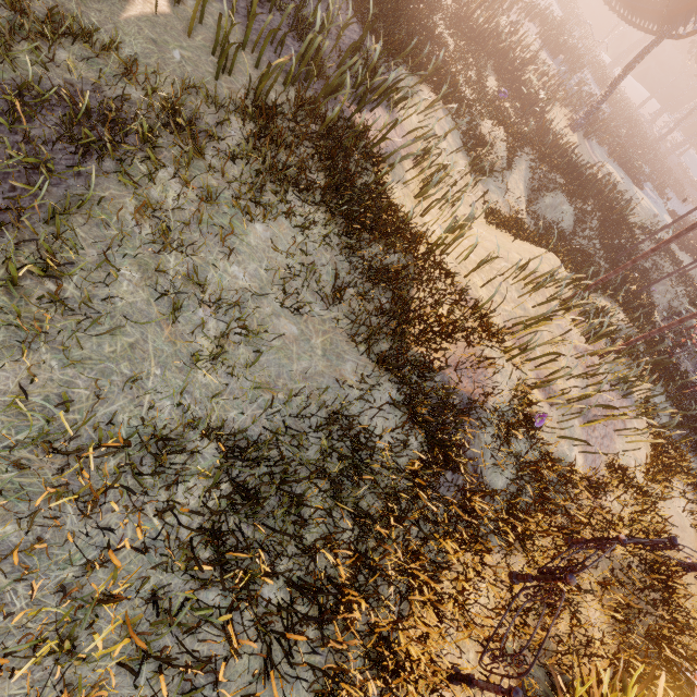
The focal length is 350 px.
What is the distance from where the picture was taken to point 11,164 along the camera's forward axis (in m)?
3.62

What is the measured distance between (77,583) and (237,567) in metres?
1.27

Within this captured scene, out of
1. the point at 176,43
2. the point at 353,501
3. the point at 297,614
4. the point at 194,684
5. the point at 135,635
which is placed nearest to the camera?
the point at 135,635

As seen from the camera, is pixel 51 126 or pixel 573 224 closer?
pixel 51 126

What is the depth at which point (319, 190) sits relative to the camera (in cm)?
657

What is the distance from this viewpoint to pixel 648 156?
45.5 metres

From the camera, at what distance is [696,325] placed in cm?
1878

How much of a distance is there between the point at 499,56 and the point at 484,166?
11.0 m

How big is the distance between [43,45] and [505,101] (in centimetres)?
2052

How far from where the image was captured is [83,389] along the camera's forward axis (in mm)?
3238

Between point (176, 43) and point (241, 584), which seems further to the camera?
point (176, 43)

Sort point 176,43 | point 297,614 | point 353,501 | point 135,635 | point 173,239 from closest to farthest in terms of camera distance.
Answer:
1. point 135,635
2. point 297,614
3. point 173,239
4. point 353,501
5. point 176,43

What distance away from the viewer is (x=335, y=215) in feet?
20.7

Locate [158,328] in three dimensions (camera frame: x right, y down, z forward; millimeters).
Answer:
(-2141, -227, 3926)

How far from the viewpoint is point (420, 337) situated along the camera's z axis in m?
6.65

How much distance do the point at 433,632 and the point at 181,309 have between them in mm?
5538

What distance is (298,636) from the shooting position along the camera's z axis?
11.1ft

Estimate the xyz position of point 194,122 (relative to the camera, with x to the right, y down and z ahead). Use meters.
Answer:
(-2.29, -3.35, 5.17)

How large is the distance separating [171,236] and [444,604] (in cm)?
641

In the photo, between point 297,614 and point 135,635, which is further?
point 297,614

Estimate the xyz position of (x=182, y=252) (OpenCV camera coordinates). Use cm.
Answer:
(-209, -121, 438)

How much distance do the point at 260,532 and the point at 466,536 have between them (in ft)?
12.9

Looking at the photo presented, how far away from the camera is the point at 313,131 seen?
278 inches
